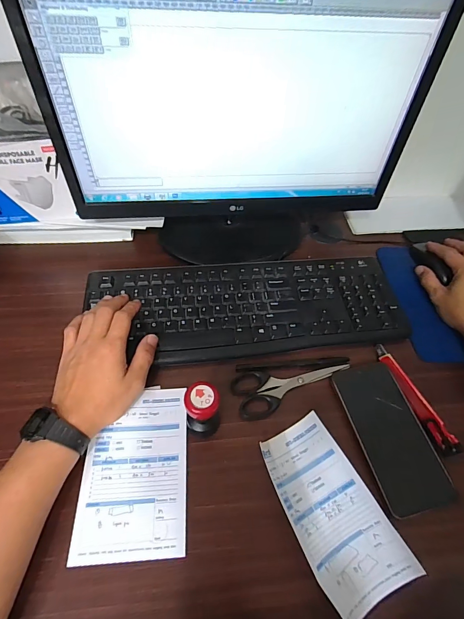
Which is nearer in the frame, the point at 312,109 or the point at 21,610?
the point at 21,610

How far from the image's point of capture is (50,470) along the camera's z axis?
314 mm

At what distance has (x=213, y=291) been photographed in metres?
0.473

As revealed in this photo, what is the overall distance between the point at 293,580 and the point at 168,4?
528 mm

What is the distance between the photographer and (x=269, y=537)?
12.10 inches

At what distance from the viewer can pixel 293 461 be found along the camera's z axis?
365 millimetres

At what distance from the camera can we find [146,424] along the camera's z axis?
1.238ft

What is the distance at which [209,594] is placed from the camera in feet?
0.955

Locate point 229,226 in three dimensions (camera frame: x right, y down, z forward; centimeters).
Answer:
(-0.4, -14.4, 57.9)

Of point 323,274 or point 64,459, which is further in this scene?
point 323,274

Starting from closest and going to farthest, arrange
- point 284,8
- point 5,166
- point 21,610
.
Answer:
point 21,610
point 284,8
point 5,166

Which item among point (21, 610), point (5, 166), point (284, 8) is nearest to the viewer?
point (21, 610)

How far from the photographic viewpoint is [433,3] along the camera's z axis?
0.327 metres

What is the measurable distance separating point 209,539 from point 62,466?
157 mm

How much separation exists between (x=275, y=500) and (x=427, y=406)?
21.5 cm

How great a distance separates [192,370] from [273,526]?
18.9 cm

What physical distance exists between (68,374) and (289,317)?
0.908ft

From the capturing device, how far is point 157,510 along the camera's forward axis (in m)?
0.331

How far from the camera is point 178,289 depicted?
468 mm

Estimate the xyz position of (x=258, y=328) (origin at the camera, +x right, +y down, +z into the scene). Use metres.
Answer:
(0.035, 0.025, 0.440)

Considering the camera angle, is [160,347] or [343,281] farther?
[343,281]

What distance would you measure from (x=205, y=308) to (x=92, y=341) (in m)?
0.150

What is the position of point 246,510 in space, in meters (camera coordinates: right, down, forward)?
(0.014, 0.194, 0.322)
